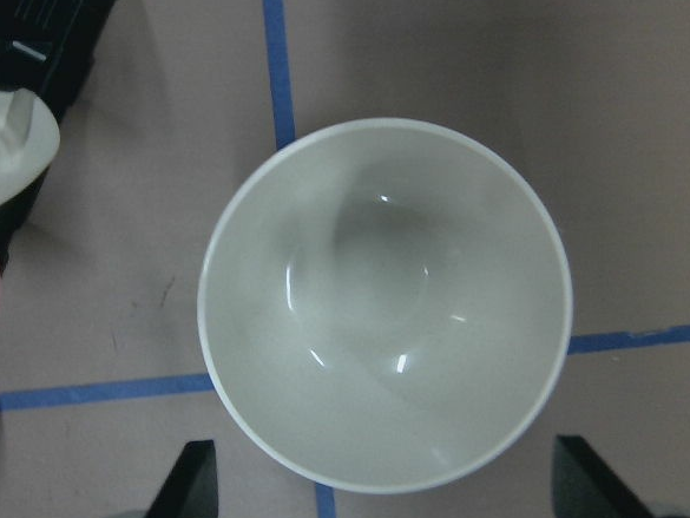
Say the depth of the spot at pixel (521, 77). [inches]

10.7 inches

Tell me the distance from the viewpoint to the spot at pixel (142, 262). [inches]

11.0 inches

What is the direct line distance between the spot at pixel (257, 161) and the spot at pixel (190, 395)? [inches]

5.1 inches

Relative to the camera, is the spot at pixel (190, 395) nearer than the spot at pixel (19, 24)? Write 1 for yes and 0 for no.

0

